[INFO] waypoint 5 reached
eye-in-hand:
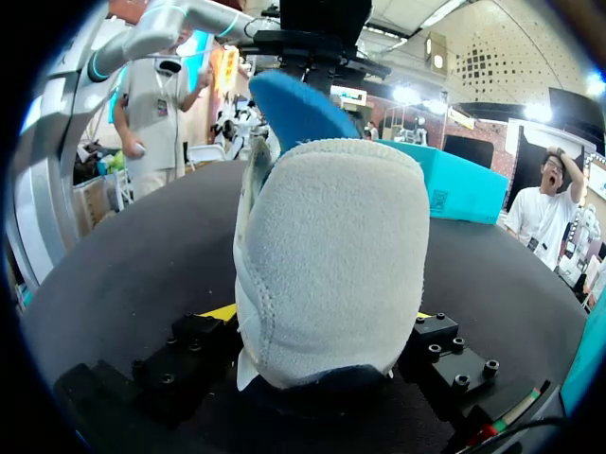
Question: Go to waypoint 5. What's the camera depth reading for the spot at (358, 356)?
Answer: 2.1 inches.

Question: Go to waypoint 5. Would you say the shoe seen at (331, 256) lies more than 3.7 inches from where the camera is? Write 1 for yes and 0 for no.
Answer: 0

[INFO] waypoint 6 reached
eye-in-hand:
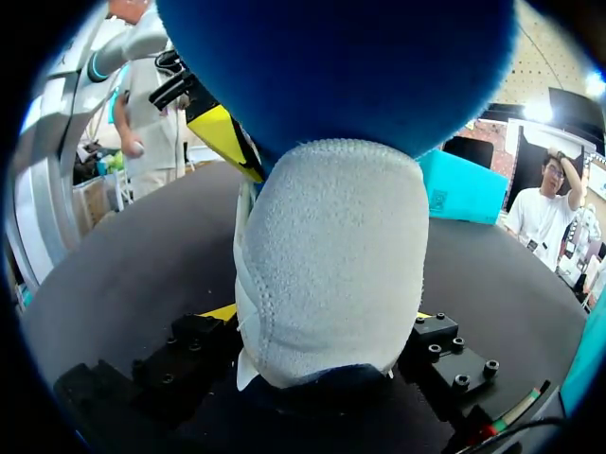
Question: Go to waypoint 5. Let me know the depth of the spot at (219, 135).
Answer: 135.2 inches.

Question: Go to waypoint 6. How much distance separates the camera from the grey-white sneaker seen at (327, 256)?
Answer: 1.9 inches.

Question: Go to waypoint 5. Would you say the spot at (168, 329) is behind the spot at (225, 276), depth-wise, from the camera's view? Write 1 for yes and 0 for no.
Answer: 0

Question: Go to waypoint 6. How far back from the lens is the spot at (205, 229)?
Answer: 9.6 inches.

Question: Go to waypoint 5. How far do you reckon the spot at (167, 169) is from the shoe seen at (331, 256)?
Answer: 40.9 inches.

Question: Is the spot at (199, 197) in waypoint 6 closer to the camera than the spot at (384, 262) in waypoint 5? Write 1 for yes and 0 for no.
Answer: 0

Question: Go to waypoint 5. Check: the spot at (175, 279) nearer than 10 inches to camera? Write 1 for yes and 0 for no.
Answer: 1

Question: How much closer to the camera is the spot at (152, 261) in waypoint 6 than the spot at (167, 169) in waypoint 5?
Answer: 22.1 inches.

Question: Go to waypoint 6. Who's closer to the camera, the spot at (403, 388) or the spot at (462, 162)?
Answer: The spot at (403, 388).

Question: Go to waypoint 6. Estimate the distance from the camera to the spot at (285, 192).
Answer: 2.0 inches.

